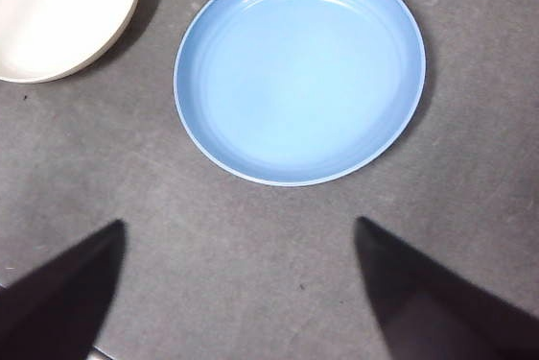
<question>Suppose you drive the end effector forward by 13 cm. Would you still come up short of the glossy blue plate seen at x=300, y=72? Yes or no?</question>
<answer>yes</answer>
<question>Which direction, left or right, aligns the end effector with the glossy blue plate? Reply in plain English.</question>
<answer>Measured against the claw, the glossy blue plate lies right.</answer>
